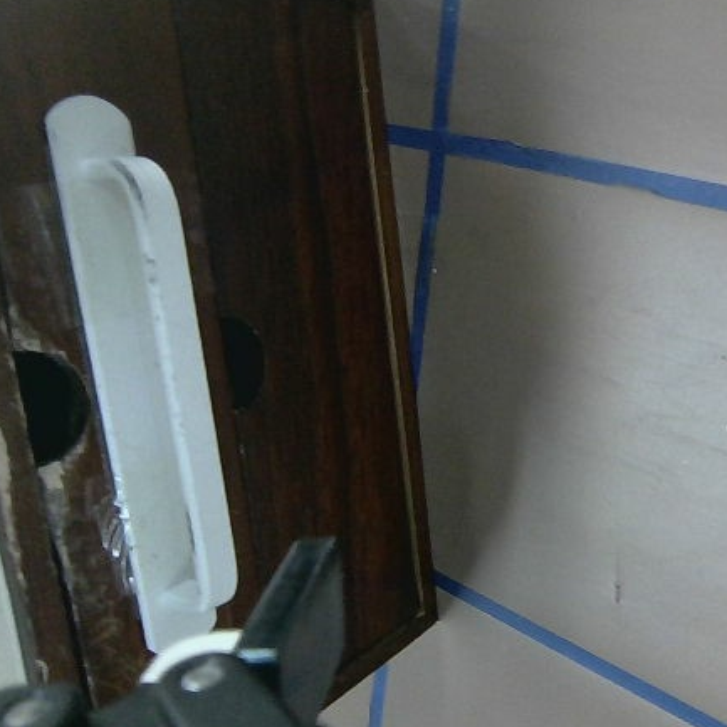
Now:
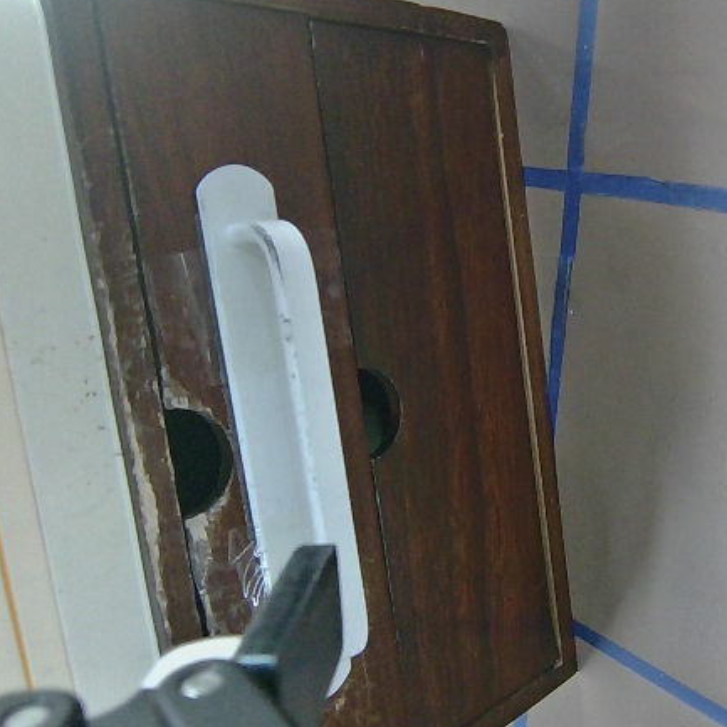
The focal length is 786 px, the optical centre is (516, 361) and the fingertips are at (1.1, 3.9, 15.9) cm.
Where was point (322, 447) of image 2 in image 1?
[189, 393]
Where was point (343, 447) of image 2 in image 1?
[210, 394]
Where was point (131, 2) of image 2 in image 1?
out of view
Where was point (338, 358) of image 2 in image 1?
[201, 304]
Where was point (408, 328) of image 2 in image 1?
[273, 278]
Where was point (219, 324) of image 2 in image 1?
[72, 264]
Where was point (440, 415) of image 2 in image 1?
[305, 367]
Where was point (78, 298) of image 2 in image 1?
out of view
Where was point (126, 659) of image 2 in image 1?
out of view
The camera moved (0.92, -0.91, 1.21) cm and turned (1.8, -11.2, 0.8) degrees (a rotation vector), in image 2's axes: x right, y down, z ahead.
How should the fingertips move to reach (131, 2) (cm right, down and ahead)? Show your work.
Same point in image 1: out of view, so can't triangulate
Depth: about 25.5 cm
Right of the camera = (x - centre x) * depth / focal length = (131 - 516) * 25.5 / 786 = -12.5 cm
Down from the camera = (y - centre y) * depth / focal length = (2 - 361) * 25.5 / 786 = -11.6 cm
From the fingertips = (right, down, depth) - fingertips = (-12.5, -11.6, 25.5) - (1.1, 3.9, 15.9) = (-13.6, -15.5, 9.6) cm
Would closing now pinch that exact spot? no
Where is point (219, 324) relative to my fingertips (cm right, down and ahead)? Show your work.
Same point in image 1: (72, 264)
Lens distortion: small
With the camera's turn undone = (72, 264) rotated by (-1.8, 11.2, -0.8) degrees = (257, 301)
Parallax in x = 257 - 219 = 38 px
Pixels from centre = 257 - 516 = -259 px
Depth = (focal length * move right - pixels from centre * move ahead) / parallax = (786 * 0.92 - (-259) * 1.21) / 38 = (723.12 - (-313.39)) / 38 = 1036.51 / 38 = 27.3 cm
Right of the camera = (x - centre x) * depth / focal length = (219 - 516) * 27.3 / 786 = -10.3 cm
Down from the camera = (y - centre y) * depth / focal length = (324 - 361) * 27.3 / 786 = -1.3 cm
From the fingertips = (right, down, depth) - fingertips = (-10.3, -1.3, 27.3) - (1.1, 3.9, 15.9) = (-11.4, -5.2, 11.4) cm
Would closing now pinch that exact spot? no
